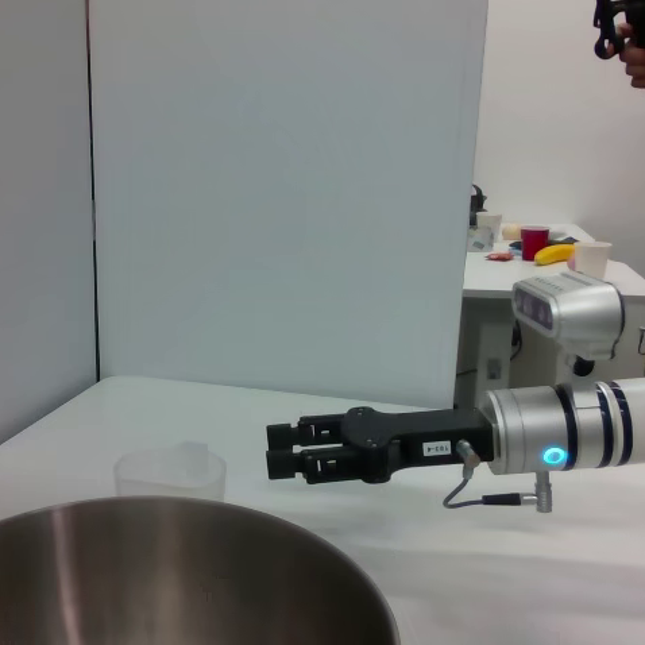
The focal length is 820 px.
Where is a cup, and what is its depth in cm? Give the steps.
Location: (169, 472)
Opposite edges: (115, 466), (225, 472)
Size in the image = sqrt((225 - 115)**2 + (472 - 466)**2) = 110 px
Physical size ~ 7.1 cm
Depth = focal length * physical size / size in the image = 820 * 7.1 / 110 = 52.9 cm
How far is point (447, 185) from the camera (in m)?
0.80
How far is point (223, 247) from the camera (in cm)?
88.2
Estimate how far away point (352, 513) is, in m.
0.63
